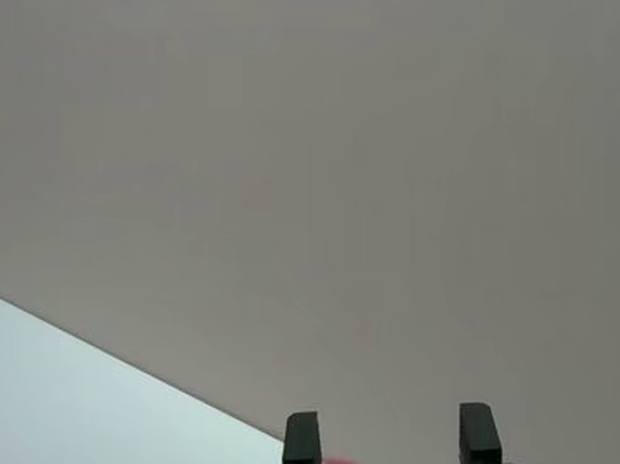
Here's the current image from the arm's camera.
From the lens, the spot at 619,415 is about 33.9 centimetres away.
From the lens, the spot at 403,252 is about 41.0 centimetres away.
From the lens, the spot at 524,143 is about 35.2 centimetres away.
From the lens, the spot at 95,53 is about 56.0 centimetres away.
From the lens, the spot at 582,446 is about 35.4 centimetres away.
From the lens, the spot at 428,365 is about 41.0 centimetres away.
